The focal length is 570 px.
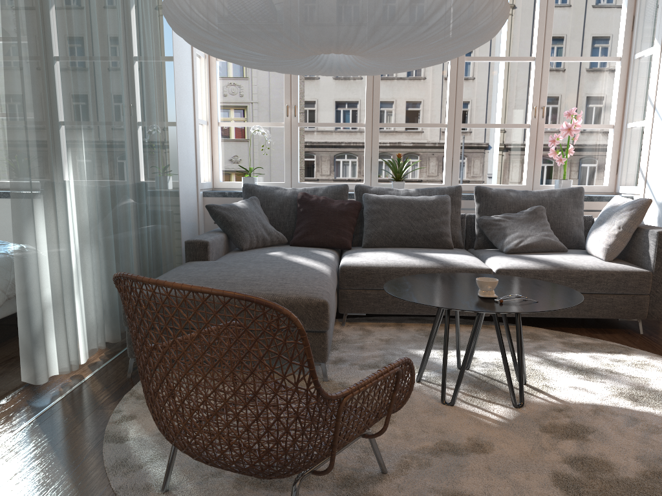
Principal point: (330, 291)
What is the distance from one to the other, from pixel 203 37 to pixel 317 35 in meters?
0.50

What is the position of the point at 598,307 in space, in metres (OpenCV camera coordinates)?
(1.65, 0.10, 3.52)

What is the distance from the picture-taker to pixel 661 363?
2971 millimetres

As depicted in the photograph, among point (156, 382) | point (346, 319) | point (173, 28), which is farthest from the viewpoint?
point (346, 319)

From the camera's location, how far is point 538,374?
279cm

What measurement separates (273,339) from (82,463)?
108 cm

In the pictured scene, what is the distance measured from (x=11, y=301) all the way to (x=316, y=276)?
143 cm

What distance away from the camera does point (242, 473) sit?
4.77ft

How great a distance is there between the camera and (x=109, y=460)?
1940 mm

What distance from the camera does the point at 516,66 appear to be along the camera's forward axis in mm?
50383

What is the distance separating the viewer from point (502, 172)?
171 ft

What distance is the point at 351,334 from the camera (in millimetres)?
3459

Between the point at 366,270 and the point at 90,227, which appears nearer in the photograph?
the point at 90,227

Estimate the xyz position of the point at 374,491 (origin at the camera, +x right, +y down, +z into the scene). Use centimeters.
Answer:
(13, 62, 176)

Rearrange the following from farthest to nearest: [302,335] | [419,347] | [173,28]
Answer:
1. [419,347]
2. [173,28]
3. [302,335]

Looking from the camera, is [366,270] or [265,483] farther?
[366,270]

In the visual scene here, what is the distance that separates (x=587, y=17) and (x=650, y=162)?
51859 mm

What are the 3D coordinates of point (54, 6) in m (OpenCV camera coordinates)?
(-1.15, -1.18, 2.37)

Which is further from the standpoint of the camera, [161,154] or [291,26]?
[161,154]

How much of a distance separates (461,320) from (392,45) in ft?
6.78

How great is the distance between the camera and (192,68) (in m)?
4.34

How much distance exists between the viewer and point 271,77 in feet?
194

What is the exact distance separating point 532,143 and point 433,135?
54.0 m
